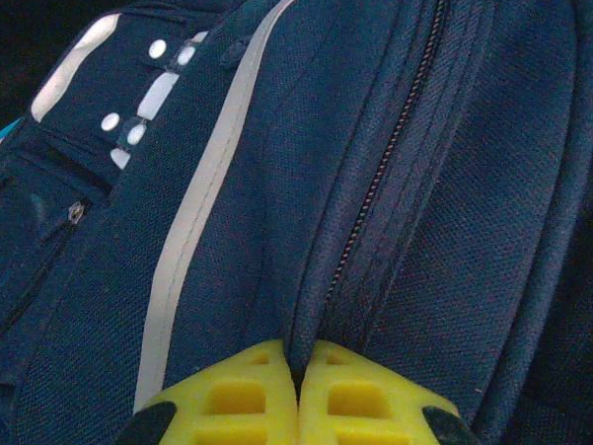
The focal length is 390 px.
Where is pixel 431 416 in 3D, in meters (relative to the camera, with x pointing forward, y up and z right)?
(0.060, -0.030, 0.021)

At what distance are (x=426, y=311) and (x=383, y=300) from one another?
0.011m

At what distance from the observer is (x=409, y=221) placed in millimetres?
88

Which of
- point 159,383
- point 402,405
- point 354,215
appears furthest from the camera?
point 159,383

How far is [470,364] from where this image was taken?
3.42 inches

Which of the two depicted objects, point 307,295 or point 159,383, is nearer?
point 307,295

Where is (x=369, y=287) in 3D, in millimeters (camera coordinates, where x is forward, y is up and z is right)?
(88, -15, 17)

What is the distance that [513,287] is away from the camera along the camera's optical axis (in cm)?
8.9

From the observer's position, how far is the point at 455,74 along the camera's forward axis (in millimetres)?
88

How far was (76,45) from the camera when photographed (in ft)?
1.006

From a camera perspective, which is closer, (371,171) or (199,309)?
(371,171)

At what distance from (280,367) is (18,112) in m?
0.453

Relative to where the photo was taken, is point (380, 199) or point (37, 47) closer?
point (380, 199)

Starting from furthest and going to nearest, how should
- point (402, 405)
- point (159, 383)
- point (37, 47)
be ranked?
point (37, 47) > point (159, 383) > point (402, 405)

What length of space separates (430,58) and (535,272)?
0.056 meters

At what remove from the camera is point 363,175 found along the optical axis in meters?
0.085

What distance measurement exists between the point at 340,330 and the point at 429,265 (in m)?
0.026

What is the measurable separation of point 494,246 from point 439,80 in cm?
4.1

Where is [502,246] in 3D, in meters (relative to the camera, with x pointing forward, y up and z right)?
(0.091, -0.006, 0.049)

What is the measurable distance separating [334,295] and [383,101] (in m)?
0.045

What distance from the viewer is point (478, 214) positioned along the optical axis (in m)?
0.094

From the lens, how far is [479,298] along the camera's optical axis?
90mm

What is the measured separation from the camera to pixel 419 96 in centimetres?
8.7
